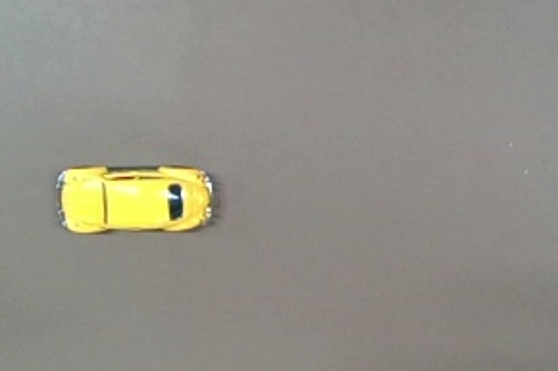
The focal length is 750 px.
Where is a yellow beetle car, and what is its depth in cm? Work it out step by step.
Location: (101, 198)
Endpoints: (58, 200), (212, 200)
Size in the image = 212 − 58 = 154 px
Physical size ≈ 10.9 cm
Depth = focal length × physical size ÷ size in the image = 750 × 10.9 ÷ 154 = 53.1 cm
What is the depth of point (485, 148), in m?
0.56
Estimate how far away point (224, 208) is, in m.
0.56
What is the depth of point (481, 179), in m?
0.56
